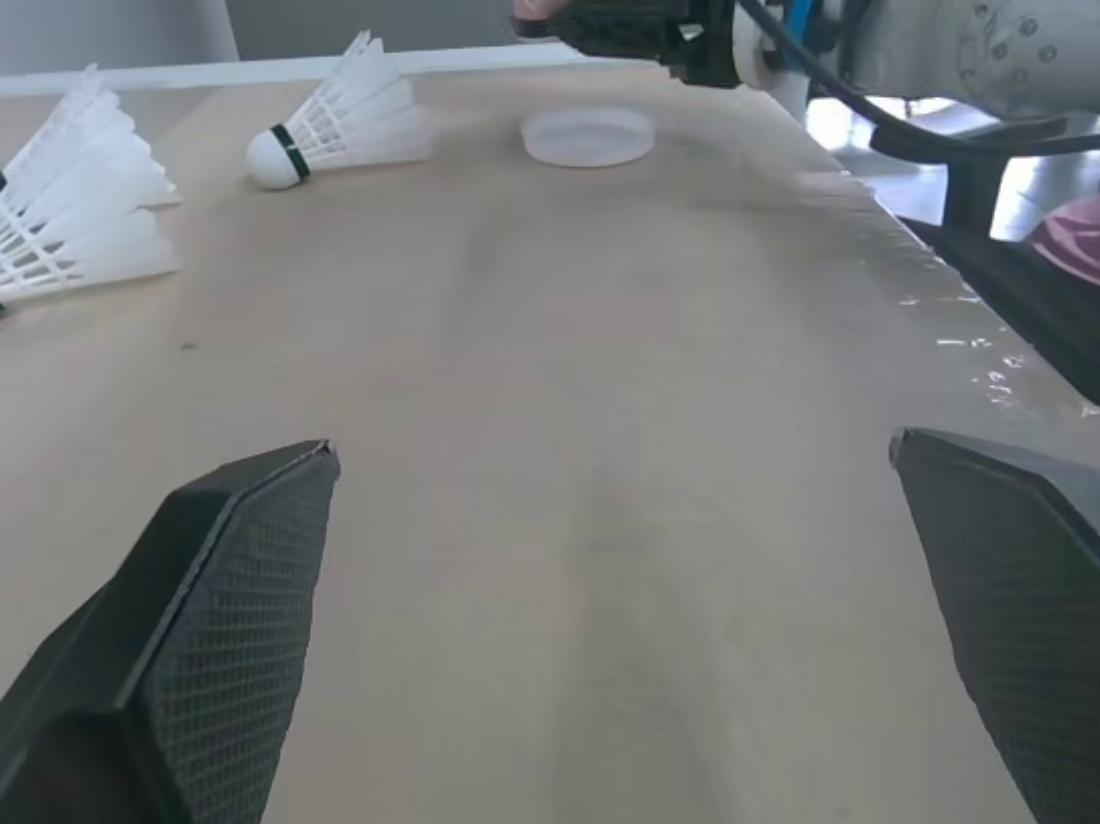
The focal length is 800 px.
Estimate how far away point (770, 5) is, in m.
0.335
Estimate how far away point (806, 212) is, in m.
0.317
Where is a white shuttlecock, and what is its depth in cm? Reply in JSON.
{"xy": [364, 118], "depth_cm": 37.1}
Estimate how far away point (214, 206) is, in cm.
36.7
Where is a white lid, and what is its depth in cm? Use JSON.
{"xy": [597, 134], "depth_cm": 41.0}
